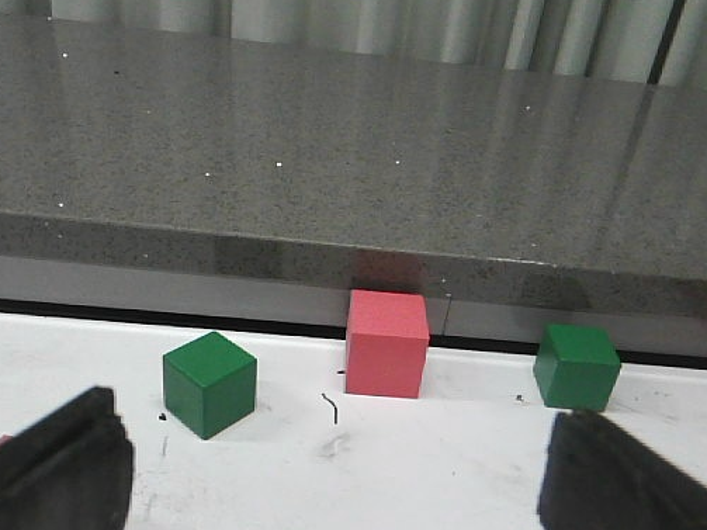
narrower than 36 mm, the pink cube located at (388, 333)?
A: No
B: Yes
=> A
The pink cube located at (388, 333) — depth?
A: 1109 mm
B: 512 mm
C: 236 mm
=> B
